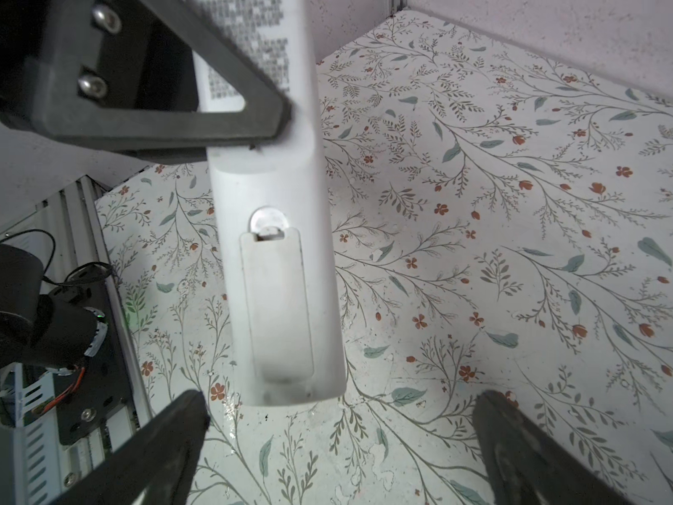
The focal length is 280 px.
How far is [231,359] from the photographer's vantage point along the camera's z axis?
0.31m

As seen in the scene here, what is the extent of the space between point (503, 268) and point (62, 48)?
344 millimetres

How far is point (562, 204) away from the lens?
318 mm

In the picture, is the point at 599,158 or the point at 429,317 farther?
the point at 599,158

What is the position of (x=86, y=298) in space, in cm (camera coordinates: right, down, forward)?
(-31.8, 5.4, 36.8)

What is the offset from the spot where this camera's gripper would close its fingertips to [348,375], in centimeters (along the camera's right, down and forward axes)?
(1.1, 6.3, 18.1)

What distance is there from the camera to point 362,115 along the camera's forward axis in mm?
453

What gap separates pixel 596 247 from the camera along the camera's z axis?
0.29 metres

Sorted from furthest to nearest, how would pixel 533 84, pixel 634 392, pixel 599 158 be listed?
pixel 533 84 > pixel 599 158 > pixel 634 392

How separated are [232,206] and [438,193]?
30.0 cm

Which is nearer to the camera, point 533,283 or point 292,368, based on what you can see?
point 292,368

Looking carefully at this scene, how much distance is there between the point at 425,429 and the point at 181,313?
0.951 feet

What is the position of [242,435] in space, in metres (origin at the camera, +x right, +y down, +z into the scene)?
(-0.087, 0.160, 0.270)

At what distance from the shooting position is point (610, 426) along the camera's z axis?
0.22m

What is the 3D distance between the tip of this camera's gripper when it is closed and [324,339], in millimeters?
28

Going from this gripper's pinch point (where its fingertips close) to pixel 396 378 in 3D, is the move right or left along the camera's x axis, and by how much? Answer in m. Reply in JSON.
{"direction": "right", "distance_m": 0.055}

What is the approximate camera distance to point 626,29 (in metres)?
0.38

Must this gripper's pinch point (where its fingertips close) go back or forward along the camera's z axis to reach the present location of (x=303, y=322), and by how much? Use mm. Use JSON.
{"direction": "forward", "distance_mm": 22}

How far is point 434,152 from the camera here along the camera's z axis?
0.39m

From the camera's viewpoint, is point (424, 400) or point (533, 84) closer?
point (424, 400)

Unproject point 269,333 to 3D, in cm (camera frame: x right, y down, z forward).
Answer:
(-2.8, 3.1, 11.8)

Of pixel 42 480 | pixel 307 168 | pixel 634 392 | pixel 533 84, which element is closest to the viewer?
pixel 307 168

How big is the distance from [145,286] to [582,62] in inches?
28.43

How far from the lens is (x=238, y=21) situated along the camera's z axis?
0.11 metres

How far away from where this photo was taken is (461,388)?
0.834ft

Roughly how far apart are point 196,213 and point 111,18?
35.0 cm

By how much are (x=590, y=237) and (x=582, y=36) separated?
13.68 inches
